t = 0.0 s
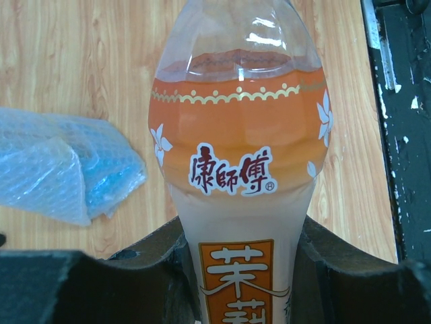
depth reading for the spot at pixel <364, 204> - 318 millimetres
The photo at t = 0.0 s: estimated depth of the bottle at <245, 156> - 68 millimetres
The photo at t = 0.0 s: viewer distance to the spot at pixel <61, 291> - 34 millimetres
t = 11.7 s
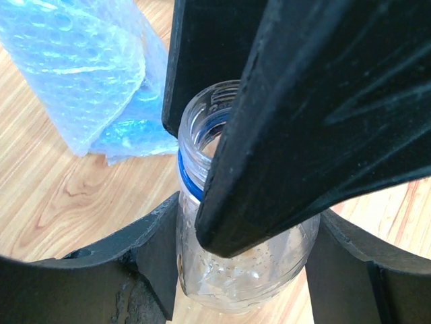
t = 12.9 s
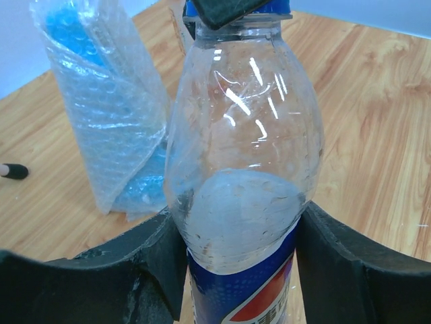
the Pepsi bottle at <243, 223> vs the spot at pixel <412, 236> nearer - The Pepsi bottle at <243, 223>
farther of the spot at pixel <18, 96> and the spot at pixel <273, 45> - The spot at pixel <18, 96>
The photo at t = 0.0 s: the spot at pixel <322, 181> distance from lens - 334 millimetres
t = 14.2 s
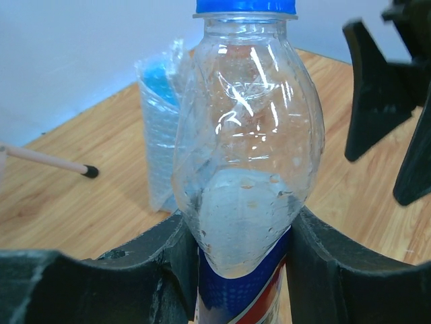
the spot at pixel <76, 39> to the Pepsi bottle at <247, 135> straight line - 633 millimetres
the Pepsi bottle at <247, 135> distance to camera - 82 millimetres
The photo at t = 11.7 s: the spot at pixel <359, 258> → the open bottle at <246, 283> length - 66 millimetres
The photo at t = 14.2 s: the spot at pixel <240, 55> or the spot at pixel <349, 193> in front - The spot at pixel <240, 55>
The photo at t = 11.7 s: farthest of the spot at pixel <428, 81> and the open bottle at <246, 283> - The open bottle at <246, 283>
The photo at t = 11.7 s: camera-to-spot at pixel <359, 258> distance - 72 millimetres
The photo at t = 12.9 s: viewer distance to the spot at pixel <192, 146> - 87 millimetres
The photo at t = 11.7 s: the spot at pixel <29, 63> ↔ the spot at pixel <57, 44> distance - 27 millimetres
